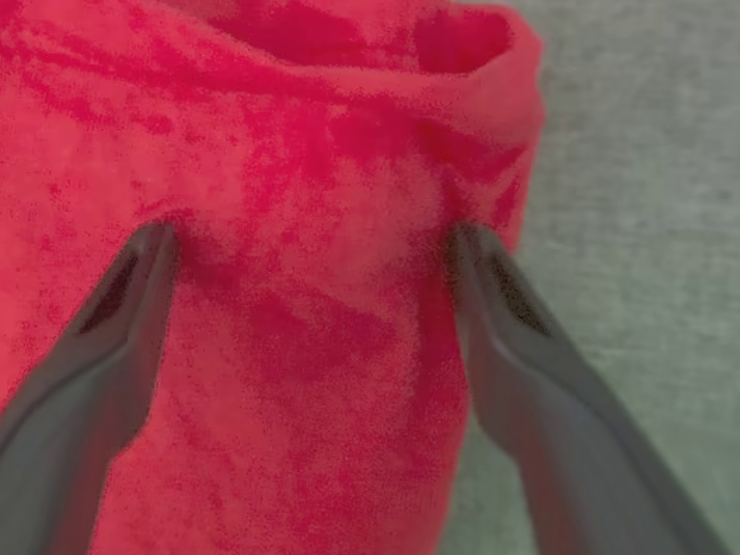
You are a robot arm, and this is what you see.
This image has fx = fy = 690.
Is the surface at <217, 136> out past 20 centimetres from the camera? No
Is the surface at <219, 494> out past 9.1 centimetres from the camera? Yes
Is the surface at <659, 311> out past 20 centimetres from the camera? No
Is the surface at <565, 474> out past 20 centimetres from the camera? No
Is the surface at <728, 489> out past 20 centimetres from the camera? No
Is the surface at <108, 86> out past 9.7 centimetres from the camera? Yes
